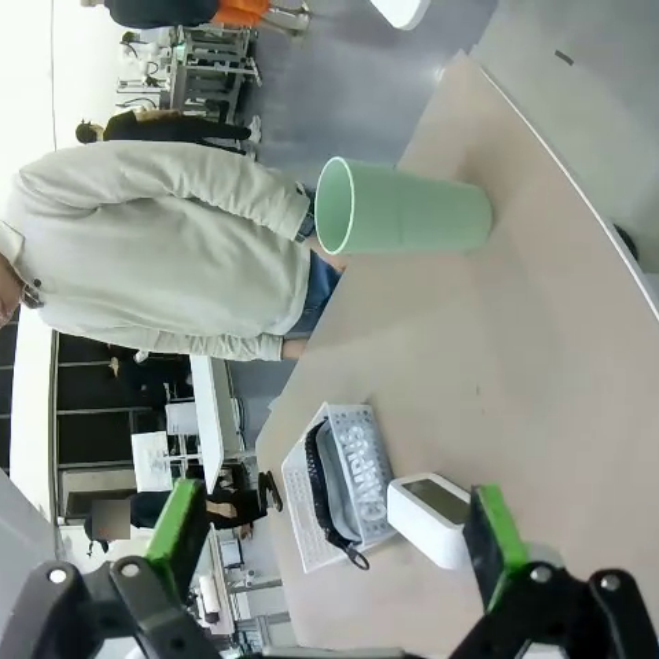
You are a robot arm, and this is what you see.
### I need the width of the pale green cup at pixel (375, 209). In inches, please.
It measures about 2.8 inches.

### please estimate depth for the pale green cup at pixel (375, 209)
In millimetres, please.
403 millimetres or so.

